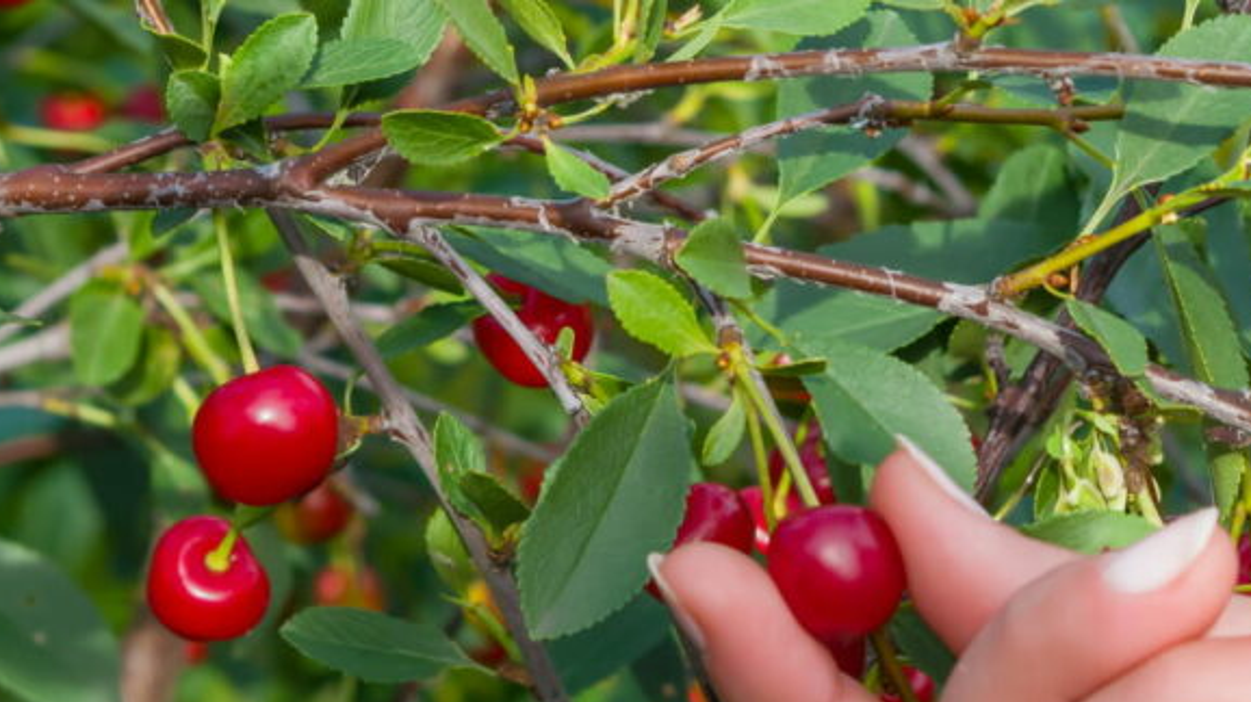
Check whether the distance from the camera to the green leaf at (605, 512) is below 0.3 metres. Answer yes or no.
no
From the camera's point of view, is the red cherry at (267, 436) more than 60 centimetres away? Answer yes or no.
no
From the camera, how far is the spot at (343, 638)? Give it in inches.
Depth: 19 inches.
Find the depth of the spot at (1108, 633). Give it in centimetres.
The camera is 36 centimetres from the spot at (1108, 633).
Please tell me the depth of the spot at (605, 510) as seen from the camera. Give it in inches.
Approximately 16 inches.
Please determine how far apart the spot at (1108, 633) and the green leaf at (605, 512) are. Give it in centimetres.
The distance is about 7 centimetres.
